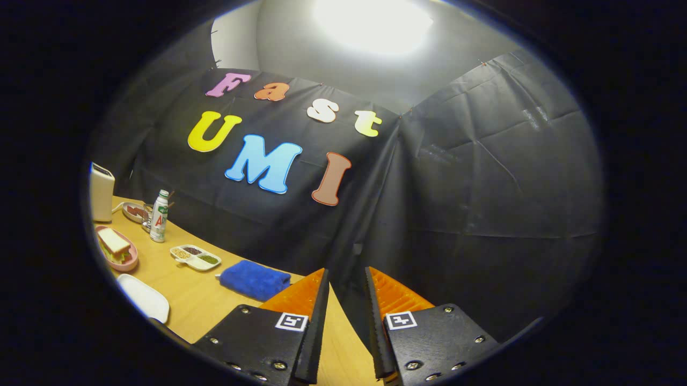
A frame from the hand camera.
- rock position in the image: not in the image
- folded blue cloth pixel: column 253, row 280
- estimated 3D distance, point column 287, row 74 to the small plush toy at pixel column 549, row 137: not in the image
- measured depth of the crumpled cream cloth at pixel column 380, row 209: no crumpled cream cloth in view
